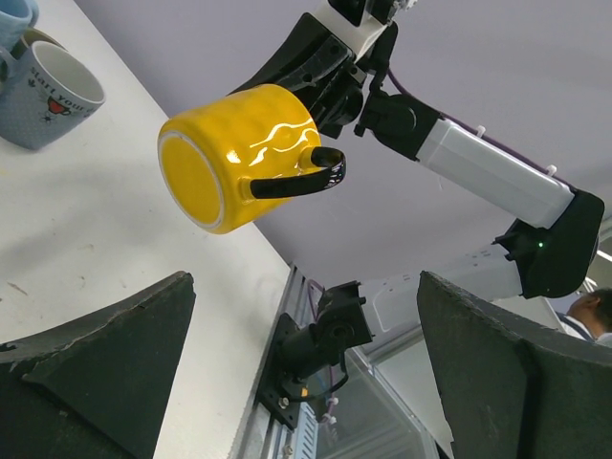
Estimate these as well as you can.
Taking x as the pixel column, increasing rightward, which object would argmax over x return: the yellow mug or the grey cup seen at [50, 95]? Answer: the yellow mug
Does a tool sliding straight from the yellow mug to the grey cup move toward the image's left edge? Answer: yes
